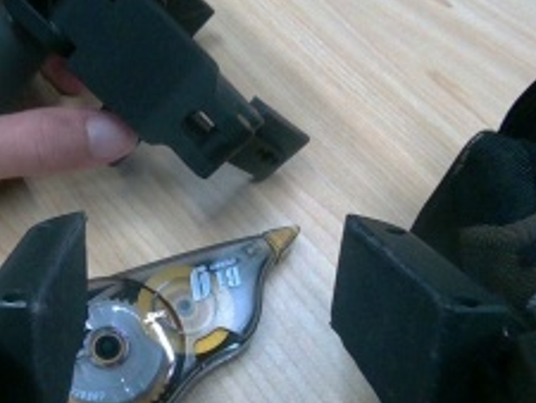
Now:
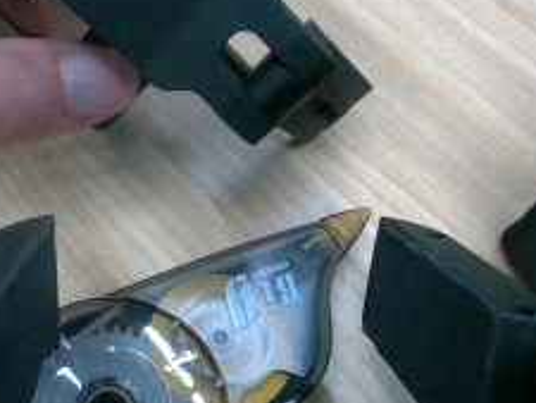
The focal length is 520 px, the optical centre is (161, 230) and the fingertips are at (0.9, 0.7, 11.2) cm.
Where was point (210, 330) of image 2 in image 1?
[178, 300]
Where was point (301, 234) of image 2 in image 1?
[247, 242]
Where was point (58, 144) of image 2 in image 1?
[84, 175]
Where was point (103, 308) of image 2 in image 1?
[108, 285]
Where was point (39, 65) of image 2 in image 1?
[74, 125]
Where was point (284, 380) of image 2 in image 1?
[225, 334]
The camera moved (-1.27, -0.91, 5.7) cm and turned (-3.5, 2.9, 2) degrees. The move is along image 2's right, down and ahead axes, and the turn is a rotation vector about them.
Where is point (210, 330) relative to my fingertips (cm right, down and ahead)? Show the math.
Same point in image 1: (178, 300)
Lens distortion: small
Corrected for the turn = (178, 300) rotated by (3.5, -2.9, -2) degrees = (154, 268)
Shift in y = 268 − 330 = -62 px
Pixels from centre = 268 − 230 = 38 px
Depth = (focal length × move down − pixels from centre × move ahead) ÷ shift = (520 × (-0.91) − 38 × 5.7) ÷ (-62) = (-473.2 − 216.6) ÷ (-62) = -689.8 ÷ (-62) = 11.1 cm
Right of the camera = (x − centre x) × depth ÷ focal length = (210 − 161) × 11.1 ÷ 520 = 1.0 cm
Down from the camera = (y − centre y) × depth ÷ focal length = (330 − 230) × 11.1 ÷ 520 = 2.1 cm
Offset = (right, down, depth) − fingertips = (1.0, 2.1, 11.1) − (0.9, 0.7, 11.2) = (0.1, 1.4, -0.1) cm
Between the fingers? maybe
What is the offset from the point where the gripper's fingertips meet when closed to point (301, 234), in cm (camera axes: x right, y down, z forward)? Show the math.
Same point in image 1: (247, 242)
Lens distortion: small
Corrected for the turn = (247, 242) rotated by (3.5, -2.9, -2) degrees = (220, 208)
Shift in x = 220 − 301 = -81 px
Pixels from centre = 220 − 161 = 59 px
Depth = (focal length × move right − pixels from centre × move ahead) ÷ shift = (520 × (-1.27) − 59 × 5.7) ÷ (-81) = (-660.4 − 336.3) ÷ (-81) = -996.7 ÷ (-81) = 12.3 cm
Right of the camera = (x − centre x) × depth ÷ focal length = (301 − 161) × 12.3 ÷ 520 = 3.3 cm
Down from the camera = (y − centre y) × depth ÷ focal length = (234 − 230) × 12.3 ÷ 520 = 0.1 cm
Offset = (right, down, depth) − fingertips = (3.3, 0.1, 12.3) − (0.9, 0.7, 11.2) = (2.4, -0.6, 1.1) cm
Between the fingers? maybe
